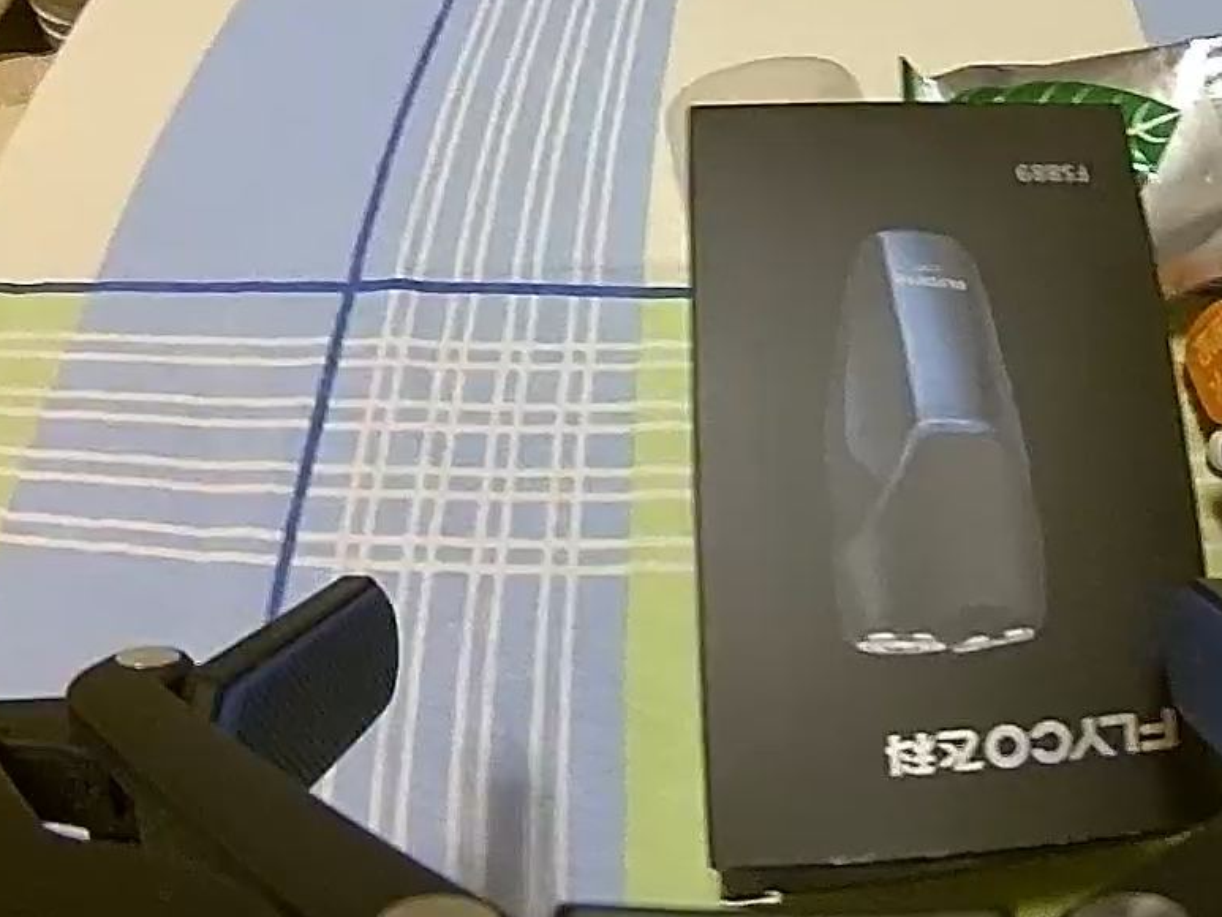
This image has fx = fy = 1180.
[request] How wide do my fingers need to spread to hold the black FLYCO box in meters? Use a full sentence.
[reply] The true width of the black FLYCO box is 0.076 metres.
